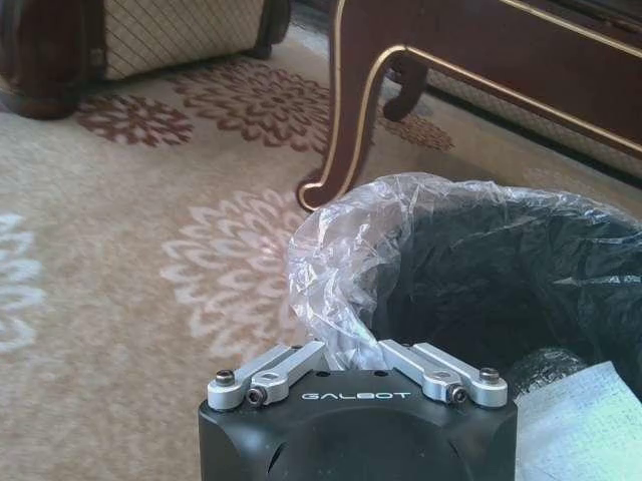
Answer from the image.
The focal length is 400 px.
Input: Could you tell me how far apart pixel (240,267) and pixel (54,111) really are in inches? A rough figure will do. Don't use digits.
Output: Eighteen inches
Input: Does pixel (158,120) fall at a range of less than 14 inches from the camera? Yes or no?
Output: No
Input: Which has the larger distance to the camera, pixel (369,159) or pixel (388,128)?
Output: Pixel (388,128)
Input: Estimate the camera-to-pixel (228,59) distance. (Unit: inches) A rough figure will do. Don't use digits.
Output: Forty-eight inches
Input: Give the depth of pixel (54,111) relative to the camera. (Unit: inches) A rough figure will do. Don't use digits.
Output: Twenty-seven inches
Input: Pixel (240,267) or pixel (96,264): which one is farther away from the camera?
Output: Pixel (240,267)
